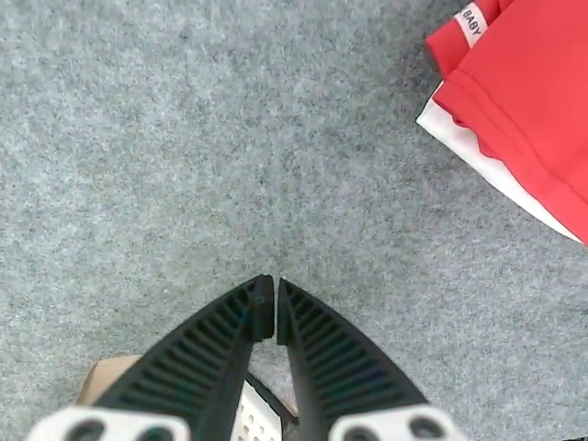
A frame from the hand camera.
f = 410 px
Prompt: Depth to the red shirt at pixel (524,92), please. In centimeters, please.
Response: I'd estimate 19.1 centimeters.

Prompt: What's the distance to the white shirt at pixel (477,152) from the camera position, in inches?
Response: It's roughly 8.6 inches from the lens.

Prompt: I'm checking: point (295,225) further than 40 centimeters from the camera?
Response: No.

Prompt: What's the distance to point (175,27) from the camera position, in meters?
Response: Roughly 0.206 meters.

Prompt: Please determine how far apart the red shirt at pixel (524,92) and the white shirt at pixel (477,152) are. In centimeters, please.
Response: Roughly 3.8 centimeters in a straight line.

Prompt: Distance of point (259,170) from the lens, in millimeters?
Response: The depth is 229 millimeters.

